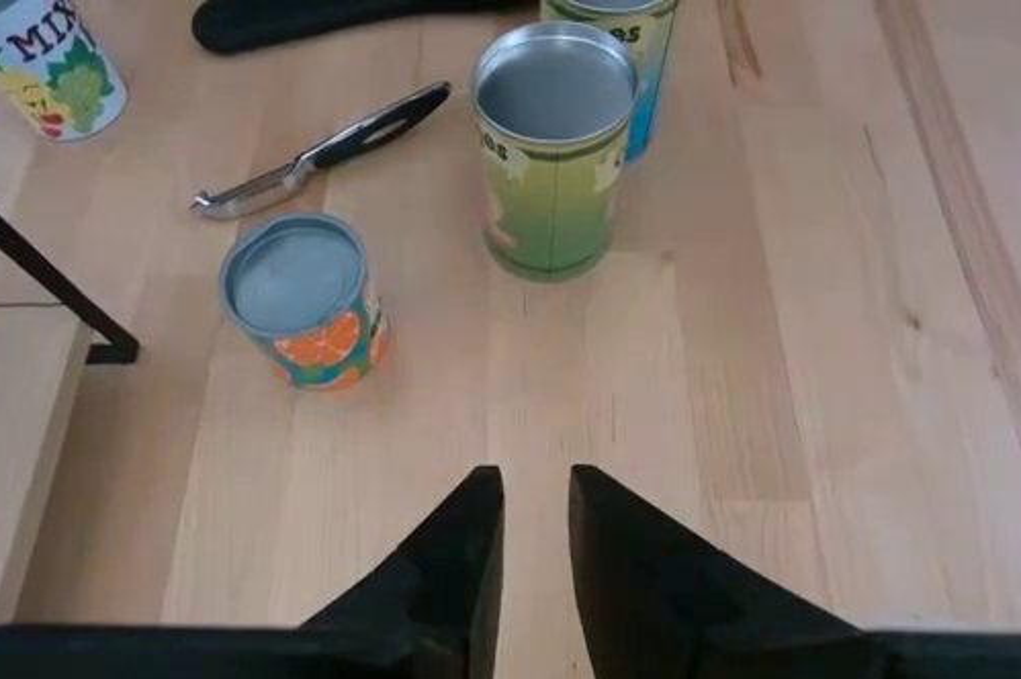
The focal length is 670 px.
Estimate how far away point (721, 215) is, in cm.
35.0
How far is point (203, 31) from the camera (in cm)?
42.3
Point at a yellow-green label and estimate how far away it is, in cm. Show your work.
Pixel: (549, 215)
Edge pixels: (488, 201), (613, 202)
Size in the image = sqrt((613 - 488)^2 + (202 - 201)^2) = 125 px
Real size ≈ 5.6 cm
Depth = focal length * real size / size in the image = 670 * 5.6 / 125 = 30.0 cm
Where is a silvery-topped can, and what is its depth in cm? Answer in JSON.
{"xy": [25, 39], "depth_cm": 34.6}
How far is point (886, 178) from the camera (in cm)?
35.3
